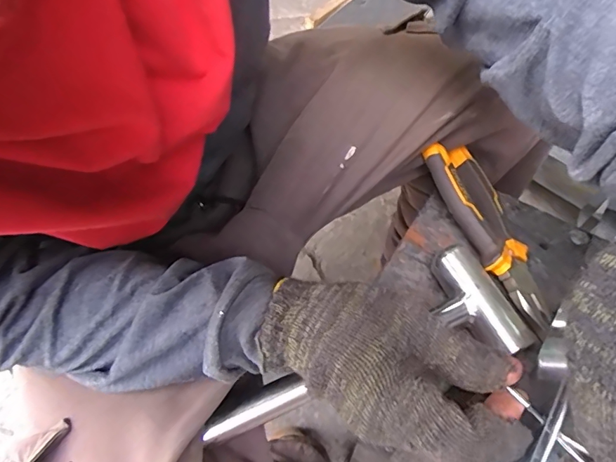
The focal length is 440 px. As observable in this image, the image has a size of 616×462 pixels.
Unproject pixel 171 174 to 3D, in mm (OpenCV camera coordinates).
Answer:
(-92, -38, 293)

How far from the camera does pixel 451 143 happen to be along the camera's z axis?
40.8 cm

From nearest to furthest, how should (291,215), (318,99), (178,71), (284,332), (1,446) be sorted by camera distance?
(178,71)
(284,332)
(291,215)
(318,99)
(1,446)

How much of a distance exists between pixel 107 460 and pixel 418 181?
0.402 metres

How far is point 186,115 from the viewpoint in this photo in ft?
0.785

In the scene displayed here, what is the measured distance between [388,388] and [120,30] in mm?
209

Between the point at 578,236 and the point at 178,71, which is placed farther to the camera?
the point at 578,236

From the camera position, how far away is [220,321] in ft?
0.874

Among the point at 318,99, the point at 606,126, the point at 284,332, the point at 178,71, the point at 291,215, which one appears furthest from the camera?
the point at 318,99

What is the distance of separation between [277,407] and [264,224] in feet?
0.476

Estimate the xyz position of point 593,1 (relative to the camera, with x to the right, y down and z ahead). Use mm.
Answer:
(124, -100, 190)

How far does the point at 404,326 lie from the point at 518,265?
189 mm

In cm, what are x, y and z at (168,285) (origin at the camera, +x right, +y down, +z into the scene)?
(-9.1, 3.6, 28.7)

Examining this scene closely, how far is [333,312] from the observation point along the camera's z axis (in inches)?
9.98

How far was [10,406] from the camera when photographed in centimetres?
80.0

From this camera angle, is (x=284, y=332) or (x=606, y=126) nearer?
(x=606, y=126)

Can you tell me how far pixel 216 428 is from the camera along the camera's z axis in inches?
11.99

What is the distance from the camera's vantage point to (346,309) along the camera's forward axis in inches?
9.93

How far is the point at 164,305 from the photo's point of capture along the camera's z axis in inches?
10.98

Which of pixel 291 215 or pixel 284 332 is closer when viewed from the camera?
pixel 284 332

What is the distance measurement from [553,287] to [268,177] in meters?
0.268

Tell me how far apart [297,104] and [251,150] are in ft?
0.216

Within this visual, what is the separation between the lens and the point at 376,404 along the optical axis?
22.1cm
